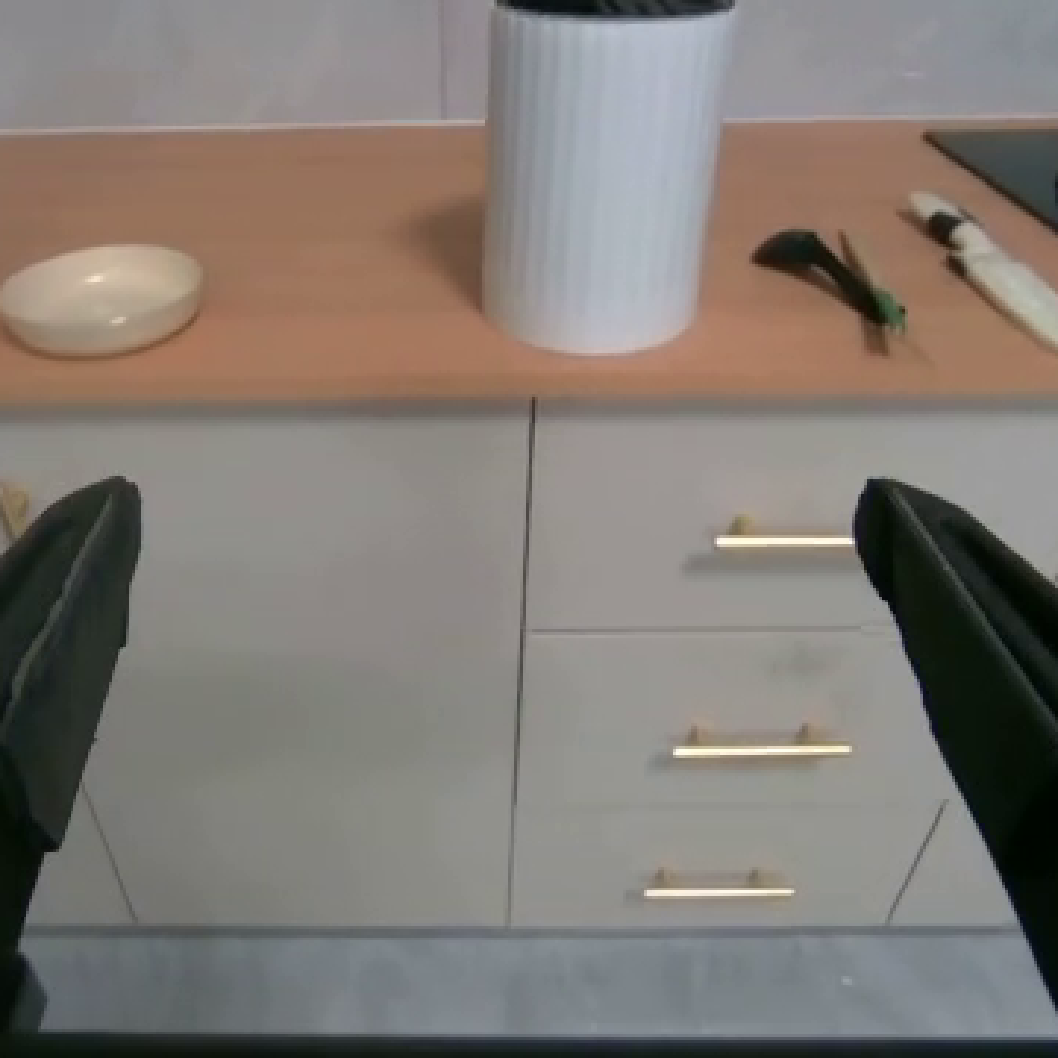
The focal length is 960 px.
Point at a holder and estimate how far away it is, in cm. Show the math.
Position in the image: (606, 166)
Edges: (488, 172), (714, 179)
Apparent span = sqrt((714 - 488)^2 + (179 - 172)^2) = 226 px
Physical span ≈ 12.8 cm
Distance = focal length * physical span / apparent span = 960 * 12.8 / 226 = 54.4 cm
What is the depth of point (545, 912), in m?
0.940
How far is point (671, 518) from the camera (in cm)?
64.0
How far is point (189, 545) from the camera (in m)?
0.659
